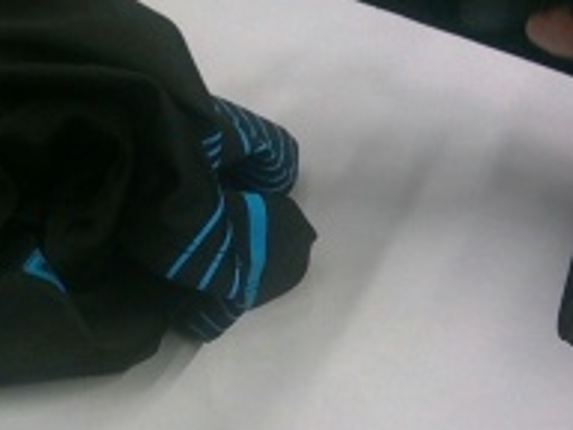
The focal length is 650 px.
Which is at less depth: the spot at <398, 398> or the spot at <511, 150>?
the spot at <398, 398>
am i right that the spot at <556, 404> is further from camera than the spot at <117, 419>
yes
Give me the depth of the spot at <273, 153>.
about 30.0 centimeters
